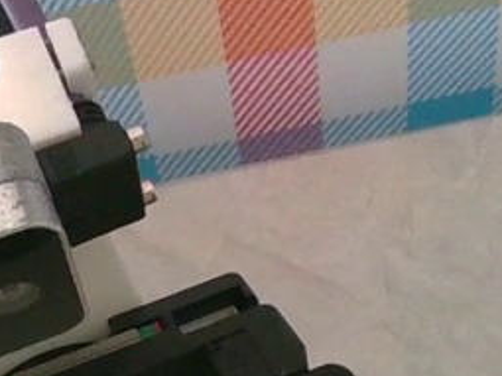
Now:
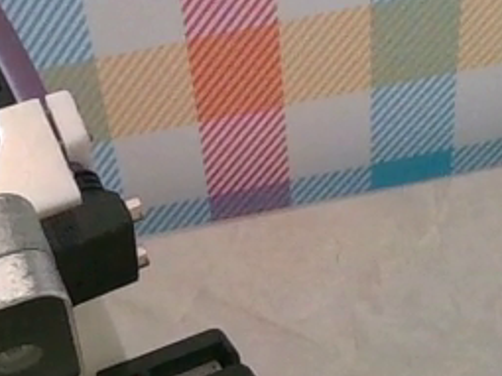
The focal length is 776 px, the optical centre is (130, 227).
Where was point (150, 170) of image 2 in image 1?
[176, 113]
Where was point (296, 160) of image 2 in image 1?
[328, 100]
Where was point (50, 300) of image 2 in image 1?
moved
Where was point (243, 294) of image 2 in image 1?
[271, 239]
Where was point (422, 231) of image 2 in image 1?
[459, 173]
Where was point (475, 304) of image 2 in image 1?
out of view
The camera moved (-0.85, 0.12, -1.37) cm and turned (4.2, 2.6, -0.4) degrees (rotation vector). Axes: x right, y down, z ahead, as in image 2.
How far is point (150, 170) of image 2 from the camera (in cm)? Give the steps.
In image 1: (176, 113)
Lens distortion: small
Without the rotation = (176, 113) rotated by (-4.2, -2.6, 0.4) degrees = (141, 171)
Disparity in x = 141 - 150 = -9 px, too small to triangulate
Depth by eye: about 79.3 cm
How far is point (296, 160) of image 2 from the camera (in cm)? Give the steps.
In image 1: (328, 100)
Lens distortion: small
Without the rotation = (328, 100) rotated by (-4.2, -2.6, 0.4) degrees = (290, 160)
Disparity in x = 290 - 296 = -6 px, too small to triangulate
Depth by eye: about 80.3 cm
